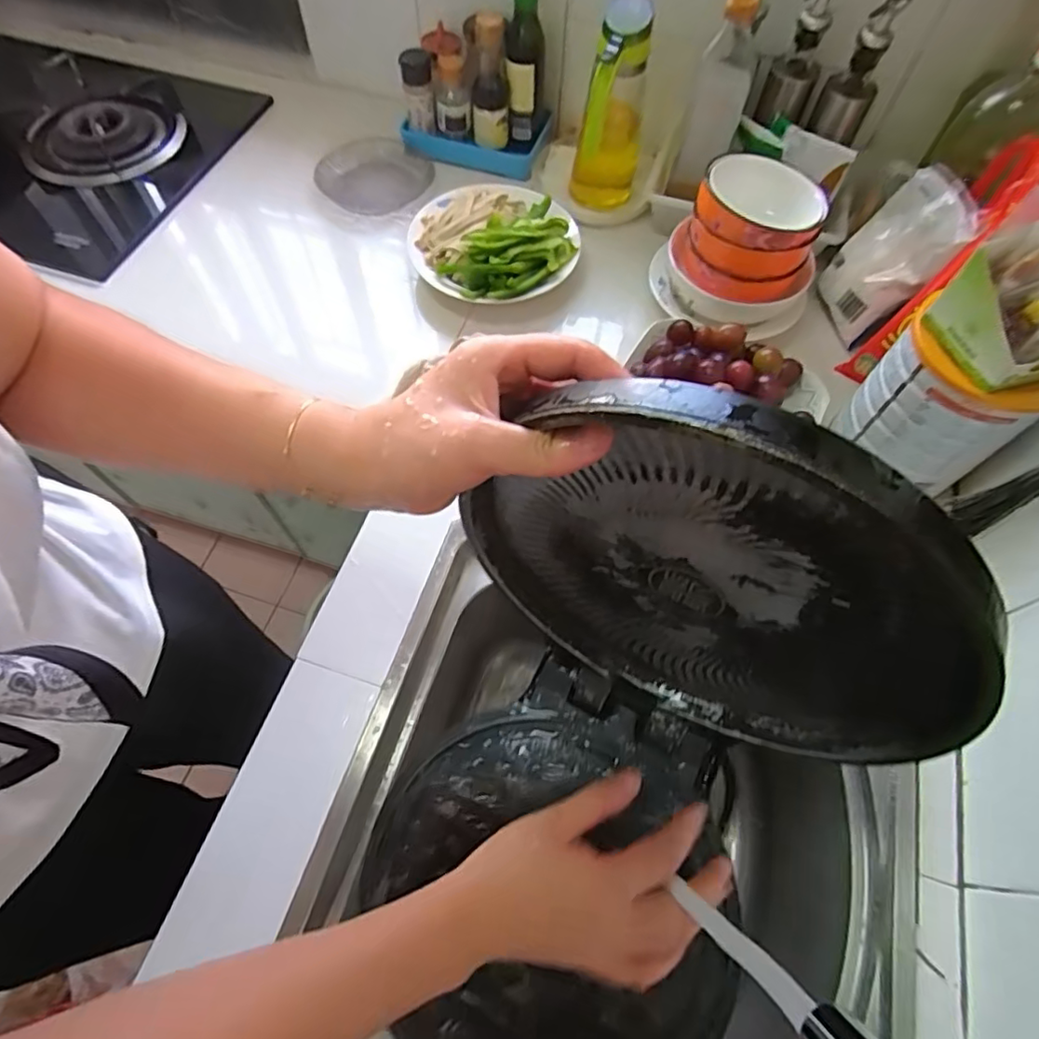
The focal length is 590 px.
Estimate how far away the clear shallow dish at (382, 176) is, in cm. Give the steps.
Edges: (314, 175), (434, 175)
True span ≈ 16.0 cm
Span in the image = 434 - 314 = 120 px
Distance = focal length * true span / span in the image = 590 * 16.0 / 120 = 78.7 cm
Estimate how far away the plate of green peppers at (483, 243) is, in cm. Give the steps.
Edges: (406, 243), (580, 243)
True span ≈ 20.1 cm
Span in the image = 580 - 406 = 174 px
Distance = focal length * true span / span in the image = 590 * 20.1 / 174 = 68.2 cm
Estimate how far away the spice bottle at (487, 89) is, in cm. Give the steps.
Edges: (490, 12), (490, 149)
True span ≈ 17.2 cm
Span in the image = 149 - 12 = 137 px
Distance = focal length * true span / span in the image = 590 * 17.2 / 137 = 74.1 cm
